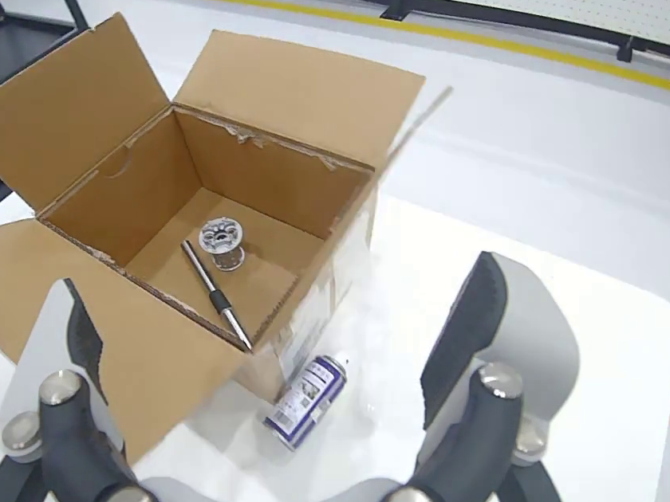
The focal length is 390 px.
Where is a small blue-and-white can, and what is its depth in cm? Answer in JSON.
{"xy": [307, 396], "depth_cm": 39.1}
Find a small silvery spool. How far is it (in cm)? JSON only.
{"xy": [222, 238], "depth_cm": 50.4}
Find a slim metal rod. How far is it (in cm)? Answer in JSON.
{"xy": [215, 296], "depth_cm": 48.7}
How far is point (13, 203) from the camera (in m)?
0.669
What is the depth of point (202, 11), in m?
2.418
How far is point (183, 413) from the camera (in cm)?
25.1
